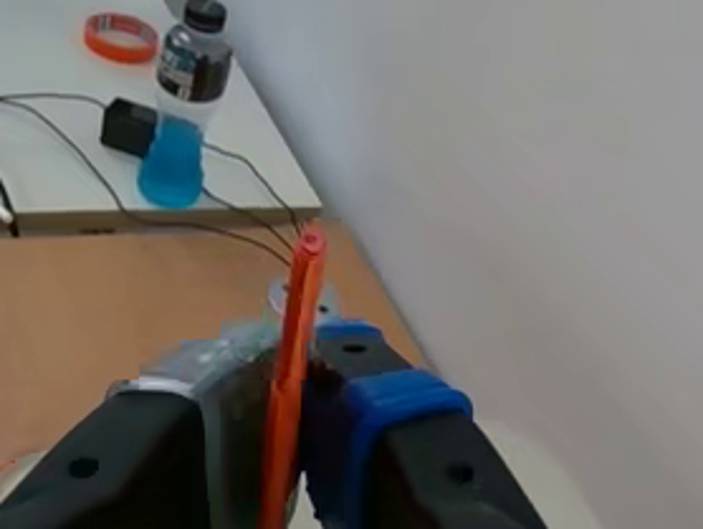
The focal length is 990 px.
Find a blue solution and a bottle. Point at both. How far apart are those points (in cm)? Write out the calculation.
Blue solution: at (170, 168), depth ≈ 104.0 cm
Bottle: at (193, 67), depth ≈ 93.6 cm
Difference in the image plane ≈ 9.1 cm
Depth difference = 104.0 - 93.6 = 10.4 cm
Straight-line distance = √(difference in the image plane² + depth difference²) = √(9.1² + 10.4²) = 13.8 cm
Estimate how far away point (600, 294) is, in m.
0.800
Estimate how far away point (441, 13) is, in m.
0.939
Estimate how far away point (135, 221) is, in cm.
103.0
